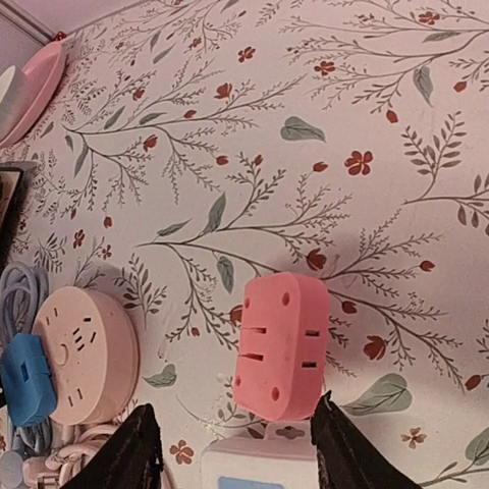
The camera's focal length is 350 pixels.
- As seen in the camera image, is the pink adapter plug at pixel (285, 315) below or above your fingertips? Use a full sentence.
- In the camera image, the pink adapter plug at pixel (285, 315) is above the fingertips.
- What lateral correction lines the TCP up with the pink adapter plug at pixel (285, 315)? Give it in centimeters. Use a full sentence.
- Lining my fingers up with the pink adapter plug at pixel (285, 315) takes a sideways move of 2.2 centimeters to the right.
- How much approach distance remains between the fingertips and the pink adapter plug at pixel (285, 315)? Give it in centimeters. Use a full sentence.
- Counting only the direction the gripper points, the pink adapter plug at pixel (285, 315) is ahead of the jaw tips by 5.5 centimeters.
